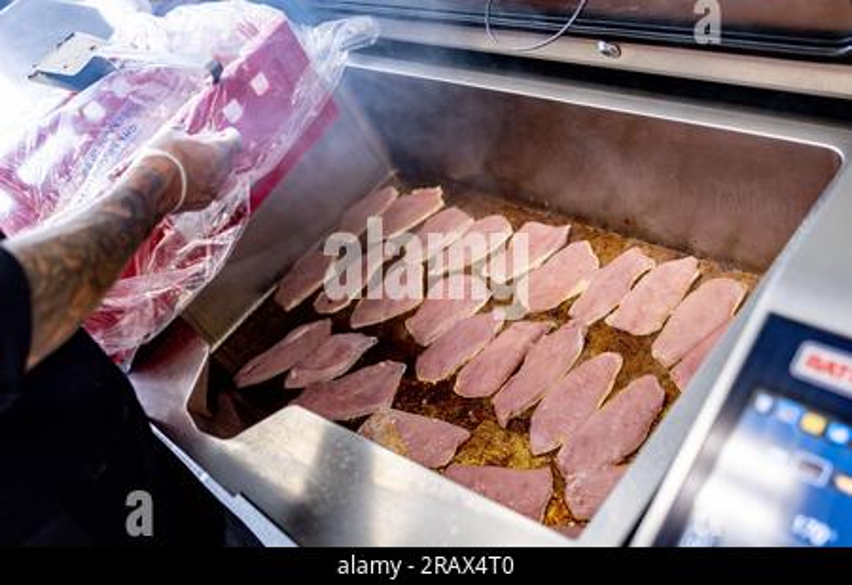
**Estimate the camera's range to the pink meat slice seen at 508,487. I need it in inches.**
40 inches

